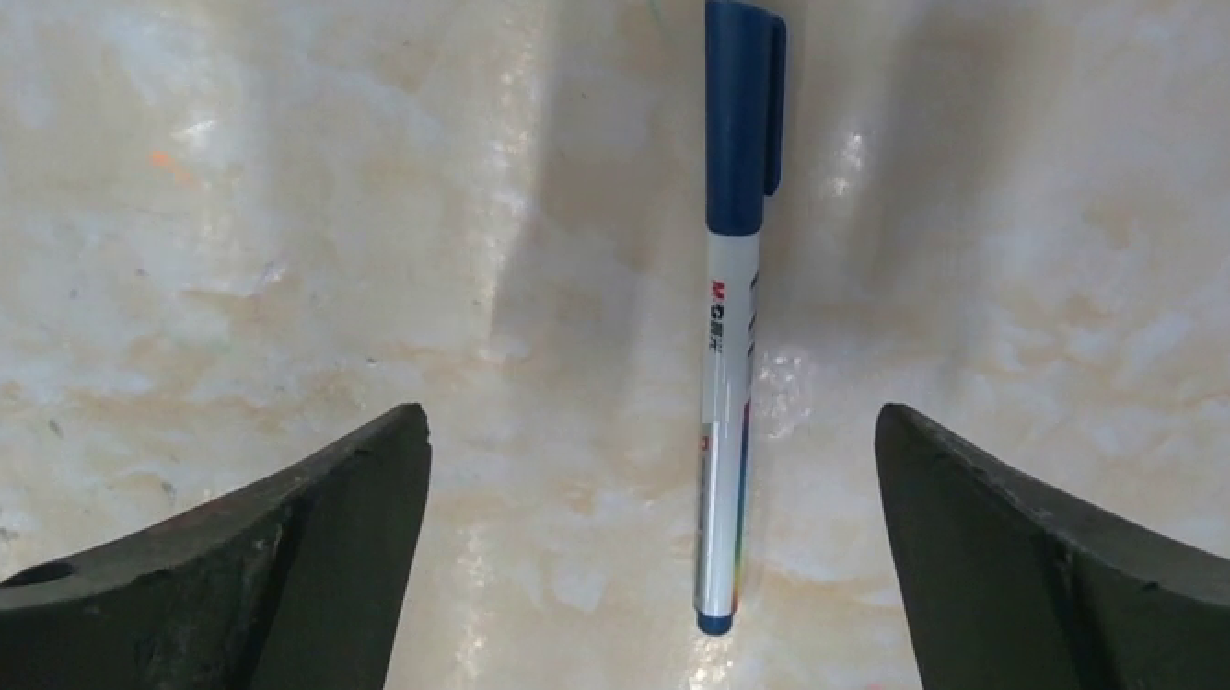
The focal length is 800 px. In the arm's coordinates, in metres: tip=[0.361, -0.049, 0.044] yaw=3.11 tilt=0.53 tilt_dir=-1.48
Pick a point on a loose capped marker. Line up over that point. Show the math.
Loose capped marker: at (733, 326)
Going straight down, the gripper lands at: (665, 364)
Gap right in the picture ~ 0.015 m
Gap up in the picture ~ 0.012 m
Picture right, in the arm's axes = (cos(yaw), sin(yaw)) = (cos(3.11), sin(3.11)) = (-1.000, 0.032)
Picture up, in the arm's axes = (-sin(yaw), cos(yaw)) = (-0.032, -1.000)
Move = gap right * picture right + gap up * picture up = 0.015 * (-1.000, 0.032) + 0.012 * (-0.032, -1.000) = (-0.015, -0.012) m
Target = tip + move = (0.361, -0.049) + (-0.015, -0.012) = (0.346, -0.061) m
Distance to move = sqrt((-0.015)**2 + (-0.012)**2) = 0.019 m
Lined up to begin with (within 0.02 m)? 0.019 < 0.02, so yes
